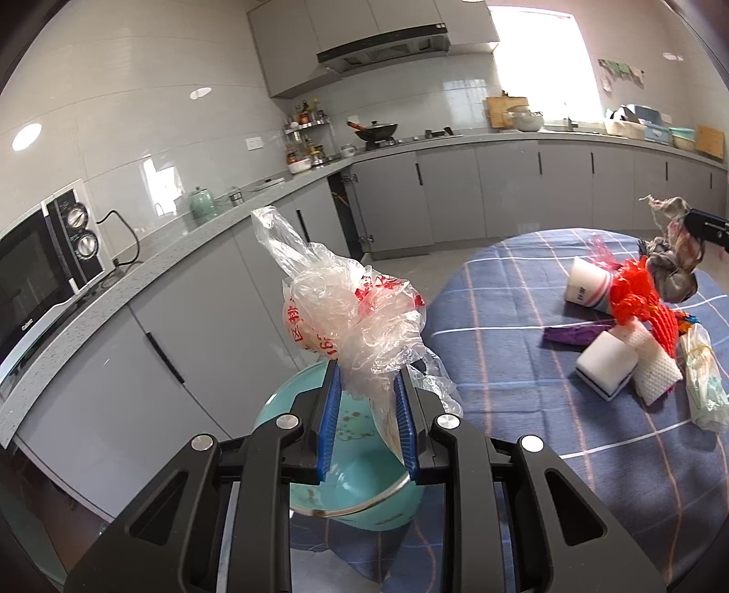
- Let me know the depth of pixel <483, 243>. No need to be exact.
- Approximately 72 inches.
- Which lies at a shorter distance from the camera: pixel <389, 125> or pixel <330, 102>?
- Pixel <389, 125> is nearer.
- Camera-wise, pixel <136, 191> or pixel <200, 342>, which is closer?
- Pixel <200, 342>.
